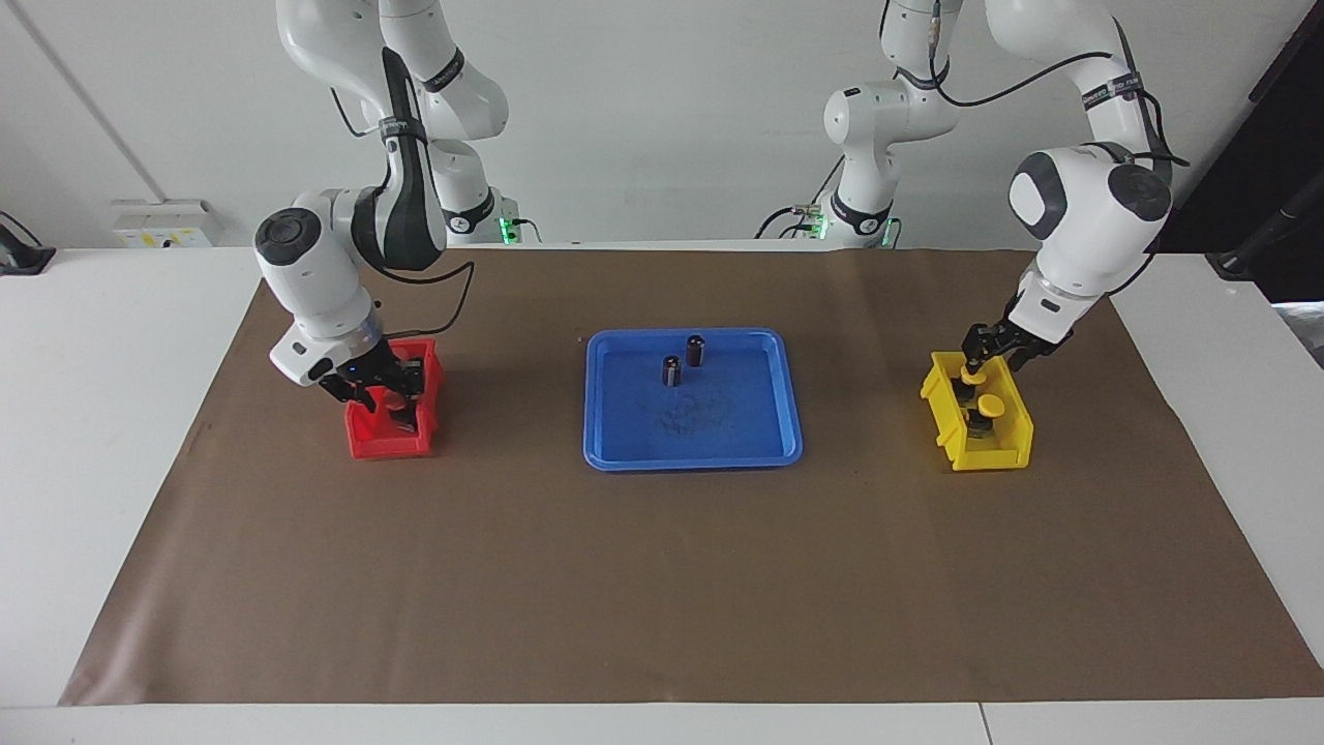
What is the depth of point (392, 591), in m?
0.857
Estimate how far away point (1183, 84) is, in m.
1.686
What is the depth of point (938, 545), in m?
0.903
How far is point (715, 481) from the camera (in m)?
0.961
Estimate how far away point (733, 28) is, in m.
1.521
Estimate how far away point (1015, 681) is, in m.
0.803
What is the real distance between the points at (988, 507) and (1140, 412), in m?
0.349
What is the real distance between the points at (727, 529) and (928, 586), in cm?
28.2
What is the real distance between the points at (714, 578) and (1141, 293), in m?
1.005
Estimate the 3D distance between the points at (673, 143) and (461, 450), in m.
1.149
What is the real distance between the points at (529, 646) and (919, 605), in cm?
52.2
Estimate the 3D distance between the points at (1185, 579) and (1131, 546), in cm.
7.5
